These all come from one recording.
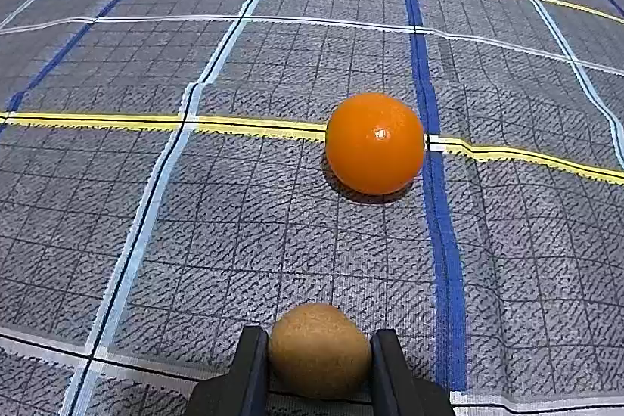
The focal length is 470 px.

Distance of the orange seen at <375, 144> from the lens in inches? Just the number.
5.8

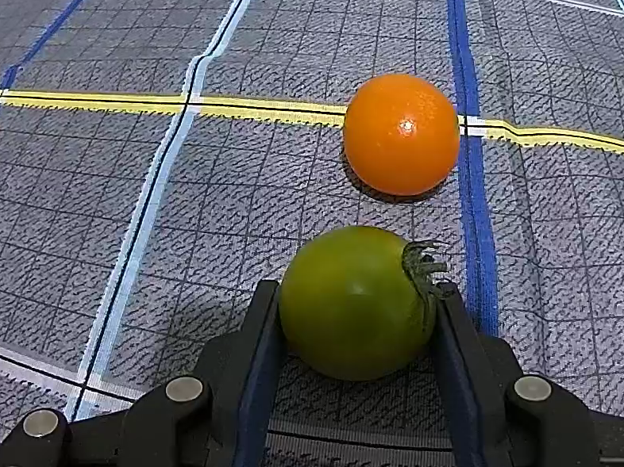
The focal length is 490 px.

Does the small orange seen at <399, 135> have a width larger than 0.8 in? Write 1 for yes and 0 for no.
1

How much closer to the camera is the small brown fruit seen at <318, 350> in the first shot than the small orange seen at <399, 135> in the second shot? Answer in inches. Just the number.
1.0

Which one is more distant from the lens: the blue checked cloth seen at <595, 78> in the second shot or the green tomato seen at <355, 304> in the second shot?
blue checked cloth

